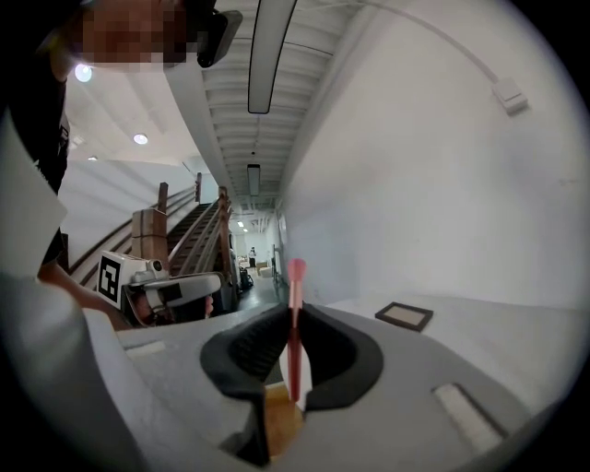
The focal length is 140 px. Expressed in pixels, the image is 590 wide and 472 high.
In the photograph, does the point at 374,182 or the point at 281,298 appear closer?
the point at 374,182

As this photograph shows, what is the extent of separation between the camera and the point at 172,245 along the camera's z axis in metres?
2.330

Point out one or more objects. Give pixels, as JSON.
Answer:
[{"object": "stick", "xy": [295, 277]}]

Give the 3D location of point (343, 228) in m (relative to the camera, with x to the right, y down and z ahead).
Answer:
(0.376, -0.052, 1.066)

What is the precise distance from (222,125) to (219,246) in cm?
212.5

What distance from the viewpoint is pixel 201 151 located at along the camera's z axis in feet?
5.390

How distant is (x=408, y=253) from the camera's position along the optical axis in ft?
1.784

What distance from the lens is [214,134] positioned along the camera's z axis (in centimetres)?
156.1

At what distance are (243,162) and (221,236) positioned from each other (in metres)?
1.538

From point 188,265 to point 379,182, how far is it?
1.620 m

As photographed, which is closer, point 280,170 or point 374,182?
point 374,182

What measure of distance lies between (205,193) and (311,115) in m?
4.663

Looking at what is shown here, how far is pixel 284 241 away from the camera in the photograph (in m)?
3.480

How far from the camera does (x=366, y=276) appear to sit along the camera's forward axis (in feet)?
2.738

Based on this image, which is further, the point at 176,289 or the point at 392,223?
the point at 392,223

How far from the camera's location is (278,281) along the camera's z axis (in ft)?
13.184

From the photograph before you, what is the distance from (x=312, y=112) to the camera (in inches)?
51.85

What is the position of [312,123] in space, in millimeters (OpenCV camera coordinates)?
(190, -1296, 1371)
